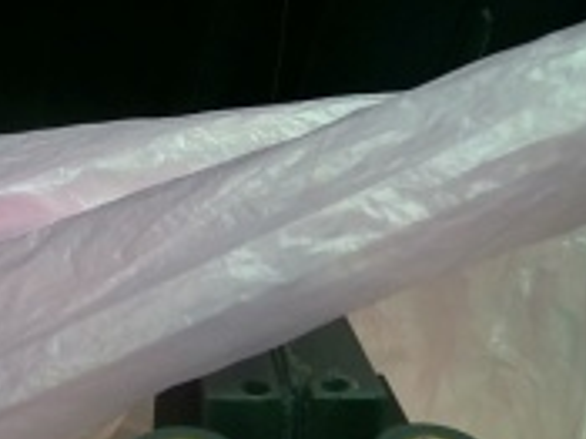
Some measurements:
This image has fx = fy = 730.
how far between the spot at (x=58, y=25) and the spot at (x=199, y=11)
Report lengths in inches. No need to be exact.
13 inches.
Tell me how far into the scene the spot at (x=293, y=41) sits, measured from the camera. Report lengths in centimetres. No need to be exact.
171 centimetres.
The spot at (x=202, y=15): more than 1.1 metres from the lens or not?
Yes.
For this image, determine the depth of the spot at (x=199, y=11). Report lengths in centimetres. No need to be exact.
167 centimetres.
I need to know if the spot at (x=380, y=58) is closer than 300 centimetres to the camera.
Yes.
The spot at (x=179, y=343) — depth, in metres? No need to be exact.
0.09 metres.
